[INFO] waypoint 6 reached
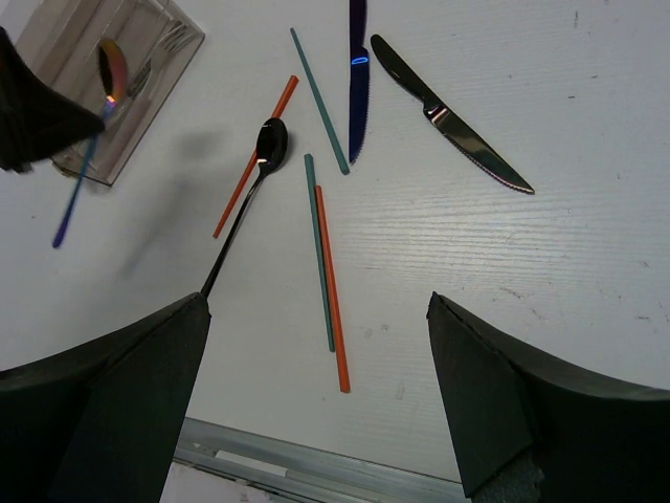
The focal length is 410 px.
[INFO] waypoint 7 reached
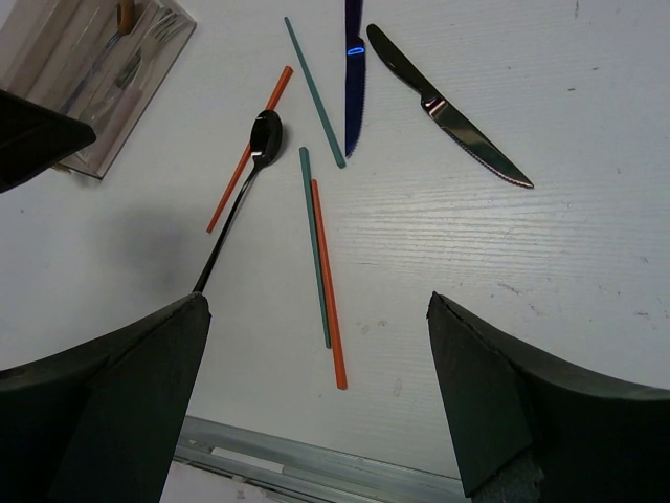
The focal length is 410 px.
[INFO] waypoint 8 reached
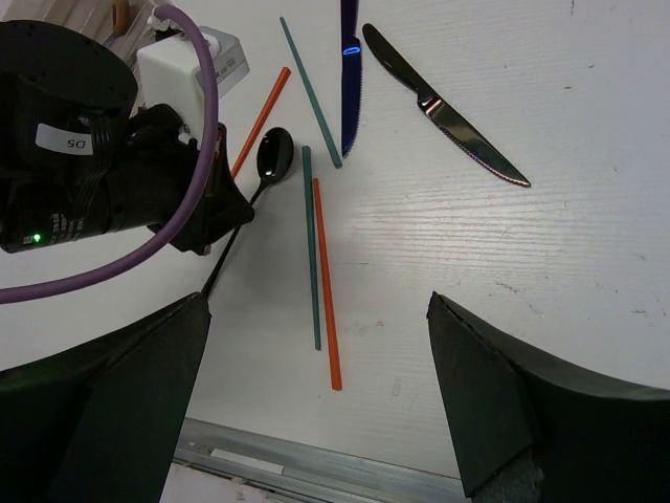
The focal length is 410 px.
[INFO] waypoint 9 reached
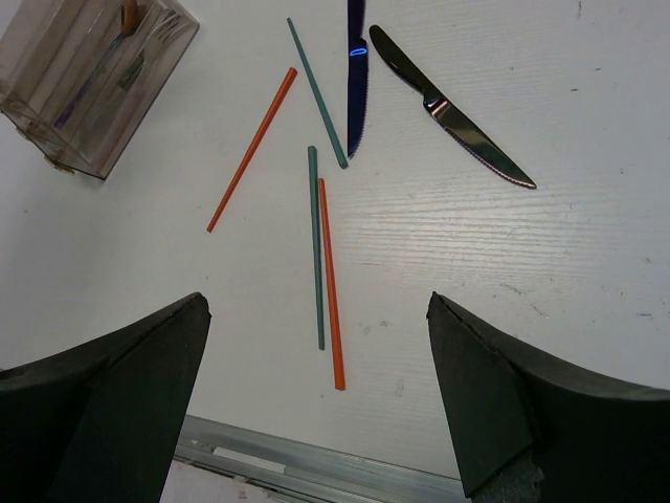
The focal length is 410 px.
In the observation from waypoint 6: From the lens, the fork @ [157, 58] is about 515 mm away.
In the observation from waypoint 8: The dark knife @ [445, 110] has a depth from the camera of 337 mm.
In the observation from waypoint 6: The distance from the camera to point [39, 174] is 579 mm.
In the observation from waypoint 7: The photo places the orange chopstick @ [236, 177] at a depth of 418 mm.
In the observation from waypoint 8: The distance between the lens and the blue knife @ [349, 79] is 379 mm.
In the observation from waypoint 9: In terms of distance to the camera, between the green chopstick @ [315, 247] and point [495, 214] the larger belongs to the green chopstick @ [315, 247].
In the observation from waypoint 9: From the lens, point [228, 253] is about 409 mm away.
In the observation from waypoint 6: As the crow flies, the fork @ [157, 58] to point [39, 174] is 247 mm.
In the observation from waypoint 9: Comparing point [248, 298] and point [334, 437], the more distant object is point [248, 298].
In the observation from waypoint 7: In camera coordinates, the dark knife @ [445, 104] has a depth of 339 mm.
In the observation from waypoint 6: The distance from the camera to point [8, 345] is 537 mm.
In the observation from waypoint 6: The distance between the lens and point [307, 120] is 410 mm.
